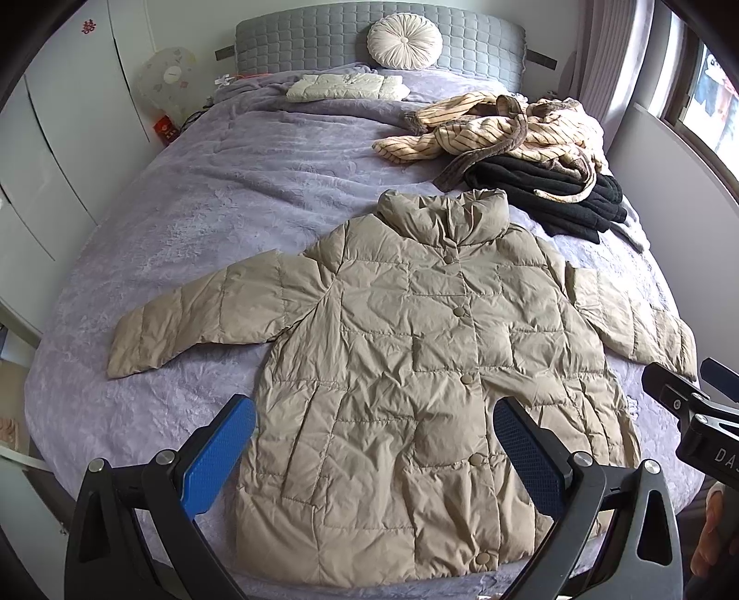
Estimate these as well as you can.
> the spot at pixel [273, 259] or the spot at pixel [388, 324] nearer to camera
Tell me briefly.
Should be the spot at pixel [388, 324].
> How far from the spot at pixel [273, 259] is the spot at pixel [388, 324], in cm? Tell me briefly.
About 21 centimeters, straight-line.
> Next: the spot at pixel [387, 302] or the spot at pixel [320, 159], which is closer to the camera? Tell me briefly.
The spot at pixel [387, 302] sits closer.
